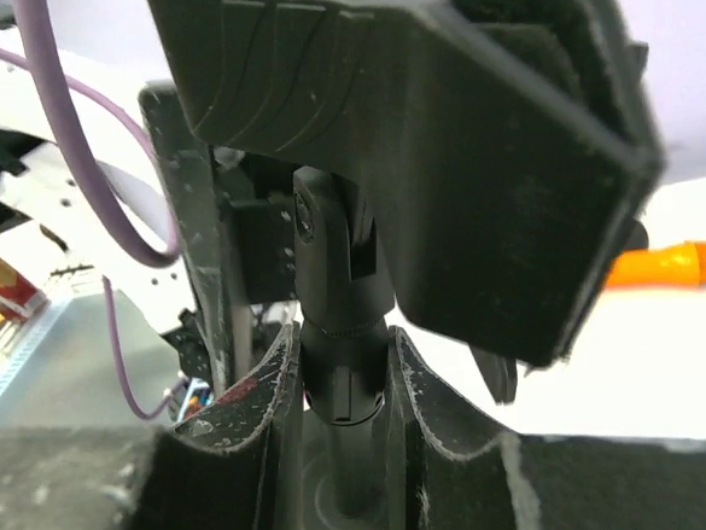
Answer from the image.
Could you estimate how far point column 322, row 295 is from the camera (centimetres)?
About 11.3cm.

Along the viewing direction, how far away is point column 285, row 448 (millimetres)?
It's 81mm away.

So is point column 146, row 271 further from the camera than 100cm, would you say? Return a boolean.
False

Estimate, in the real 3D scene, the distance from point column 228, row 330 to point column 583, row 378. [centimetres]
That's roughly 40.8cm.

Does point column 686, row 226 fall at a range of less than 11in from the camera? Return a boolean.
False

